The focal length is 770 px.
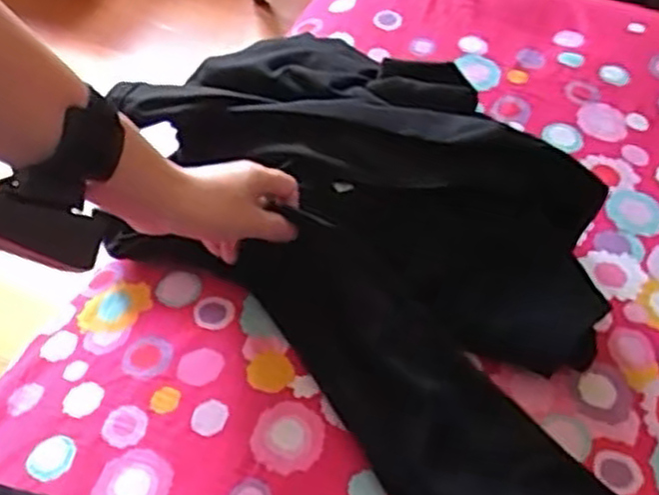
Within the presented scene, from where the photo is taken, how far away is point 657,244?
0.657 meters

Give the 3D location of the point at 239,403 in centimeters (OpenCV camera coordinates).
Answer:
(-6.2, 10.7, 52.8)

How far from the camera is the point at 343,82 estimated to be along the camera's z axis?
0.617m

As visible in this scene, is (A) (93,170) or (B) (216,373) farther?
(B) (216,373)

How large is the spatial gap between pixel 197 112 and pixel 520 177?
10.07 inches

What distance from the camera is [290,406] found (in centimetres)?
53.1

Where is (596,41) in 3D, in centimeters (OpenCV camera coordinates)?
(29.0, -22.4, 83.8)

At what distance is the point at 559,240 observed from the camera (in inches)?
22.55

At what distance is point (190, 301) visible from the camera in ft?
1.928

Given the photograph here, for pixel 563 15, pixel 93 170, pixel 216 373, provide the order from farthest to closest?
pixel 563 15, pixel 216 373, pixel 93 170

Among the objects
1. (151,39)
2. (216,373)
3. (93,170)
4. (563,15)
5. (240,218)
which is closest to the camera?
(93,170)

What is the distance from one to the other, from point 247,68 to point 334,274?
0.208 meters

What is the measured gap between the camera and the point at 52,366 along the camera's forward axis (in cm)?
55.1

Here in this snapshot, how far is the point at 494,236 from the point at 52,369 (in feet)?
1.100

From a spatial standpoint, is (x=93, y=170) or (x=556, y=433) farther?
(x=556, y=433)

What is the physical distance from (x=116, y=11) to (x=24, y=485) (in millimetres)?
1526

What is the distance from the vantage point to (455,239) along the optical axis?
56.6cm

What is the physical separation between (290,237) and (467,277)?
0.132 metres

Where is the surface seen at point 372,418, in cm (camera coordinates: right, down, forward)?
(2.9, 11.3, 51.3)

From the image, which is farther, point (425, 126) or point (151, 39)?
point (151, 39)

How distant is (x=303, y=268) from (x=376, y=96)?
15.6 centimetres

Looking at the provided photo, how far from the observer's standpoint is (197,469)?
0.497 metres

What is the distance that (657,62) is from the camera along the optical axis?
0.818 meters
